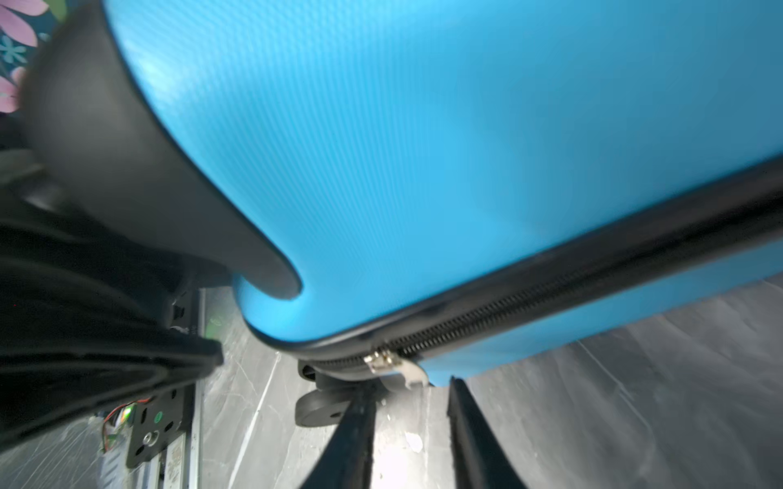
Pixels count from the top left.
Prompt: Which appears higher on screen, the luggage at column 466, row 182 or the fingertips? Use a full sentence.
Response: The luggage at column 466, row 182 is higher in the image.

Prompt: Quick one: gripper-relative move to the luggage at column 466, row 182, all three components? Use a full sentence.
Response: For the tool tip to get to the luggage at column 466, row 182, move it 1.3 centimeters right, 7.1 centimeters up and 0.7 centimeters back.

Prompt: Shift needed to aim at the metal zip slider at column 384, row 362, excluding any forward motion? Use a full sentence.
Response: Relative to where the gripper currently aims, the metal zip slider at column 384, row 362 lies 0.8 centimeters left and 0.5 centimeters up.

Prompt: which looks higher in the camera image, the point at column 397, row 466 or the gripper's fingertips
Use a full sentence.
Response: The gripper's fingertips are higher in the camera image.

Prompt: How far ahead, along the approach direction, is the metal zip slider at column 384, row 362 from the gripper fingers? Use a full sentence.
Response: The along-axis distance from the fingertips to the metal zip slider at column 384, row 362 works out to 0.7 centimeters.

